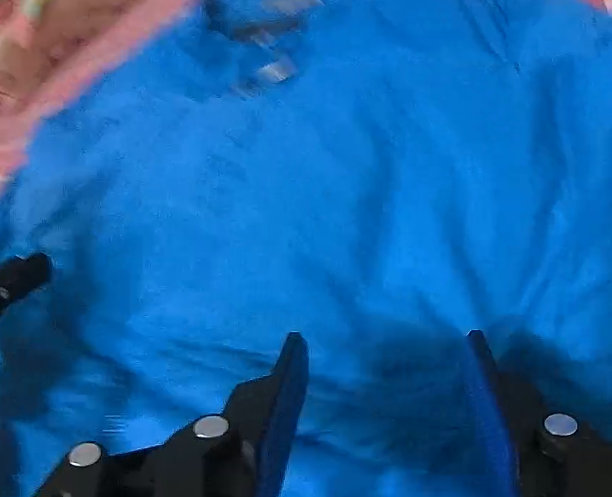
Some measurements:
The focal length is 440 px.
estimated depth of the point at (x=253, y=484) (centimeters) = 7
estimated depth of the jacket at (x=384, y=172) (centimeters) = 17
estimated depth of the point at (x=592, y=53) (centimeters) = 14
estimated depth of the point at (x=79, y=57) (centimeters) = 52
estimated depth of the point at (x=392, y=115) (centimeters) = 18
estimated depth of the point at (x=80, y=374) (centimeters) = 20
